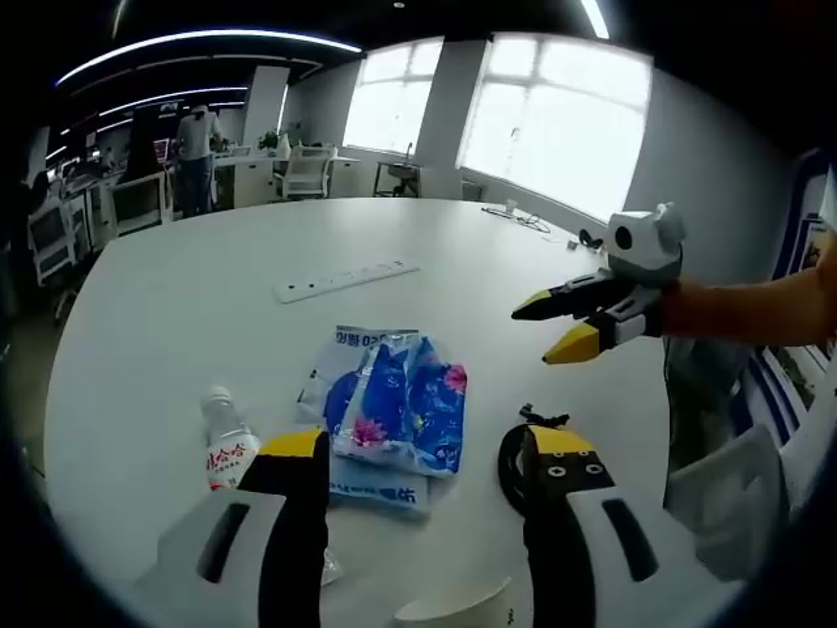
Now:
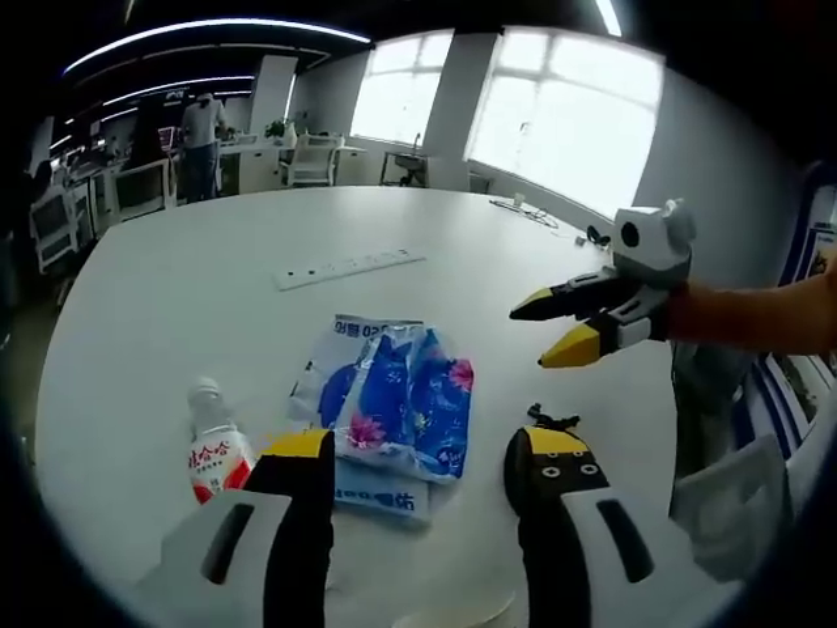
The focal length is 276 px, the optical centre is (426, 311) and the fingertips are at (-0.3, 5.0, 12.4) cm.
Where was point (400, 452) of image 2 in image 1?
[400, 449]
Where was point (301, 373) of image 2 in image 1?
[306, 381]
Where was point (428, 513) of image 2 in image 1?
[427, 505]
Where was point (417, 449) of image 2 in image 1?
[416, 446]
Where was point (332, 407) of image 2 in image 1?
[337, 411]
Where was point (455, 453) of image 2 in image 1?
[452, 450]
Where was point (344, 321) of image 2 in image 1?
[345, 331]
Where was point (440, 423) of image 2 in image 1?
[437, 423]
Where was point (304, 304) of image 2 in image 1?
[305, 316]
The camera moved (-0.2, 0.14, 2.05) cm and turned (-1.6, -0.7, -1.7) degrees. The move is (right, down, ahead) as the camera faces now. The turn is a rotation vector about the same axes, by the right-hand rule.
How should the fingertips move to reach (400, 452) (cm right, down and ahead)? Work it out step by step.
In image 1: (400, 449)
Lens distortion: small
Corrected for the turn = (400, 449) rotated by (1.6, 0.7, 1.7) degrees = (400, 439)
Shift in y = 439 - 452 = -13 px
Pixels from centre = 439 - 311 = 128 px
Depth = (focal length * move down - pixels from centre * move ahead) / shift = (276 * 0.14 - 128 * 2.05) / (-13) = (38.64 - 262.4) / (-13) = -223.76 / (-13) = 17.2 cm
Right of the camera ≈ -1.8 cm
Down from the camera ≈ 9.8 cm
From the fingertips = (right, down, depth) - fingertips = (-1.8, 9.8, 17.2) - (-0.3, 5.0, 12.4) = (-1.5, 4.8, 4.8) cm
Would the fingertips close on that exact spot? no
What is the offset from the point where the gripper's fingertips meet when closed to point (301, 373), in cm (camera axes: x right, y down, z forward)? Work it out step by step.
In image 1: (306, 381)
Lens distortion: small
Corrected for the turn = (306, 381) rotated by (1.6, 0.7, 1.7) degrees = (309, 369)
Shift in x = 309 - 301 = 8 px, too small to triangulate
Depth ≈ 22.6 cm
Right of the camera ≈ -11.2 cm
Down from the camera ≈ 5.6 cm
From the fingertips = (right, down, depth) - fingertips = (-11.2, 5.6, 22.6) - (-0.3, 5.0, 12.4) = (-10.9, 0.6, 10.2) cm
Would the fingertips close on that exact spot? no
